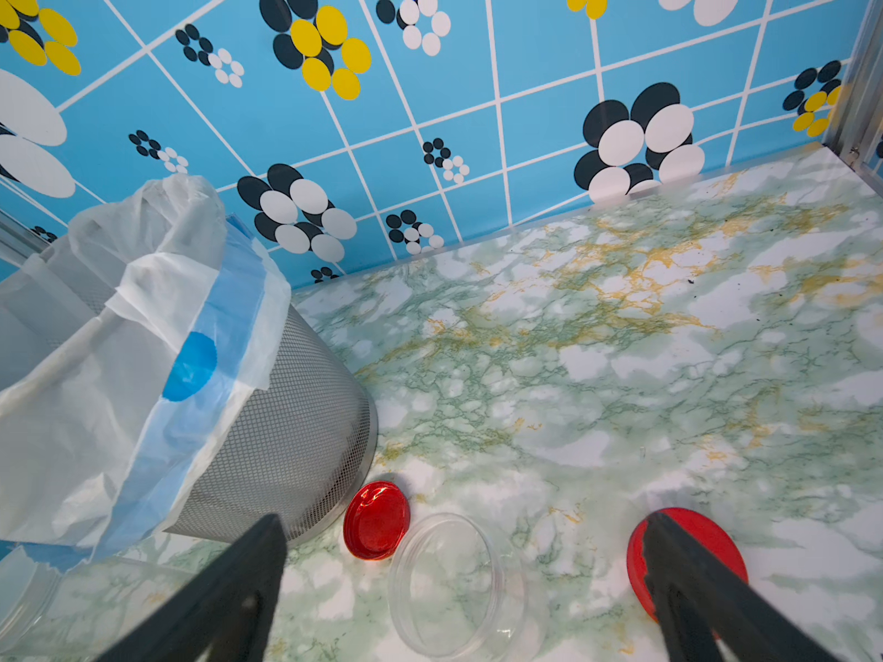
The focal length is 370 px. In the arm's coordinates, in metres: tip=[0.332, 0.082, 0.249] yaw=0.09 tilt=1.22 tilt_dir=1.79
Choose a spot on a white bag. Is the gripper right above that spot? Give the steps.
White bag: pixel (75, 398)
Going straight down, the gripper lands at: (567, 629)
Offset right in the picture ≈ -0.196 m
Offset up in the picture ≈ 0.068 m
Picture right, in the arm's axes = (cos(yaw), sin(yaw)) = (cos(0.09), sin(0.09)) = (0.996, 0.090)
Picture up, in the arm's axes = (-sin(yaw), cos(yaw)) = (-0.090, 0.996)
Move = offset right · picture right + offset up · picture up = -0.196 · (0.996, 0.090) + 0.068 · (-0.090, 0.996) = (-0.201, 0.050) m
Goal = tip + move = (0.332, 0.082) + (-0.201, 0.050) = (0.131, 0.132) m
Length of the move = √((-0.201)² + 0.050²) = 0.207 m
Lined up (within 0.02 m)? 0.207 ≥ 0.02, so no
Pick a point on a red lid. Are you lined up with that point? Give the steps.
Red lid: pixel (376, 522)
Going straight down, the gripper lands at: (567, 629)
Offset right in the picture ≈ -0.163 m
Offset up in the picture ≈ 0.078 m
Picture right, in the arm's axes = (cos(yaw), sin(yaw)) = (cos(0.09), sin(0.09)) = (0.996, 0.090)
Picture up, in the arm's axes = (-sin(yaw), cos(yaw)) = (-0.090, 0.996)
Move = offset right · picture right + offset up · picture up = -0.163 · (0.996, 0.090) + 0.078 · (-0.090, 0.996) = (-0.169, 0.063) m
Goal = tip + move = (0.332, 0.082) + (-0.169, 0.063) = (0.163, 0.145) m
Length of the move = √((-0.169)² + 0.063²) = 0.180 m
Lined up (within 0.02 m)? 0.180 ≥ 0.02, so no
